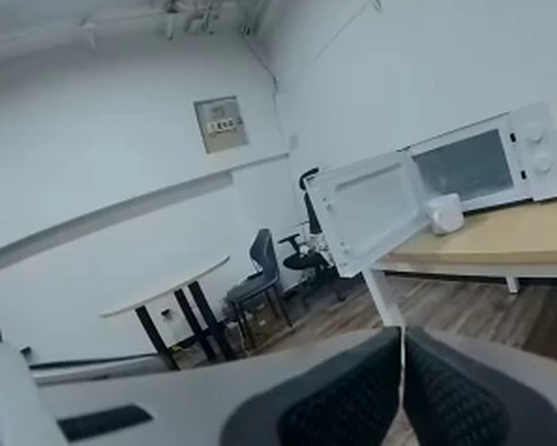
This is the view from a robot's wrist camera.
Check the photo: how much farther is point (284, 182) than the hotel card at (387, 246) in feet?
I can't find the hotel card in this picture.

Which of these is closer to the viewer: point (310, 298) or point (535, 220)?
Point (535, 220).

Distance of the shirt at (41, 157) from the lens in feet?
I can't spot any shirt.

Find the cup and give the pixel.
(445, 212)

